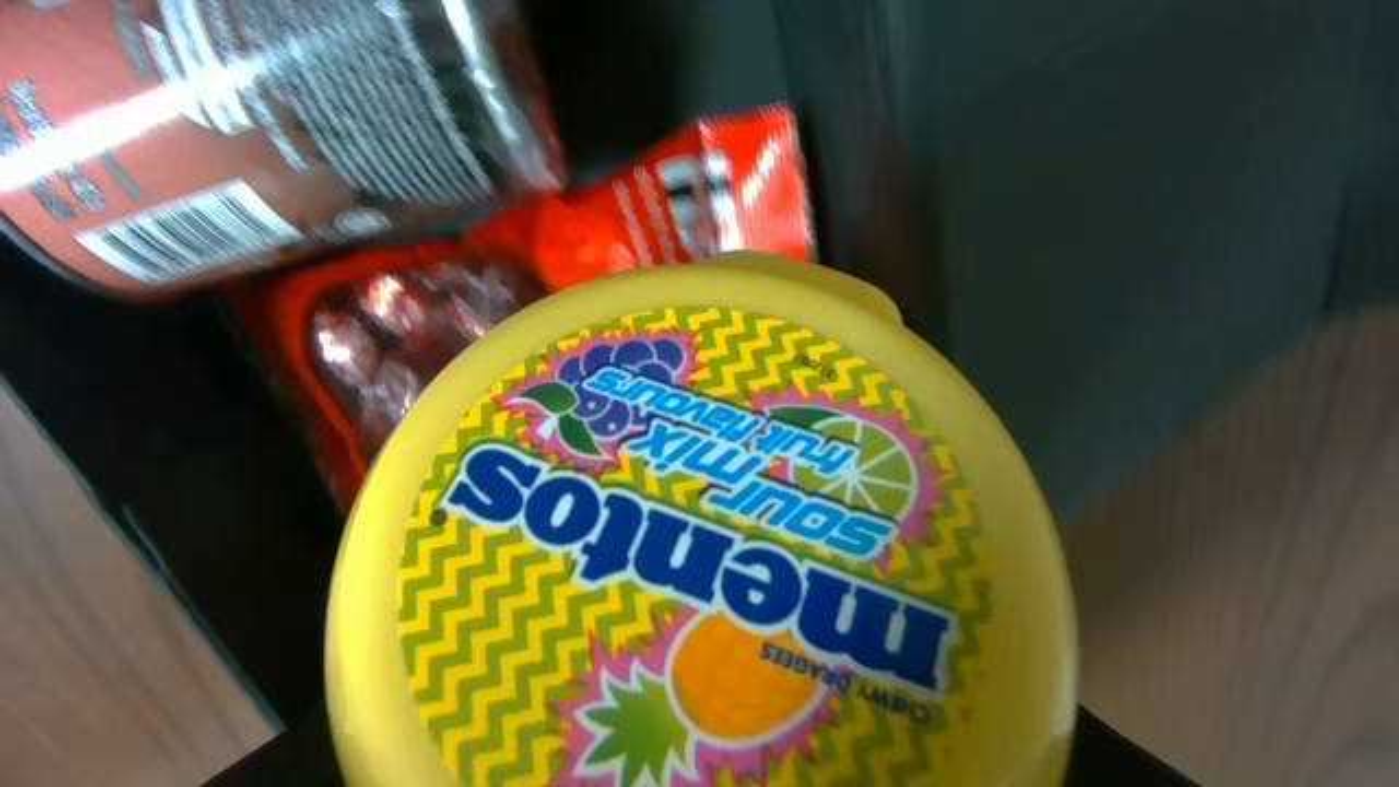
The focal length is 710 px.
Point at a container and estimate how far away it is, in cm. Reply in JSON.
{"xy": [702, 578], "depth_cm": 6.2}
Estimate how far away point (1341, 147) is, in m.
0.21
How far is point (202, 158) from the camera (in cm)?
13.5
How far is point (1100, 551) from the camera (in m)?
0.29
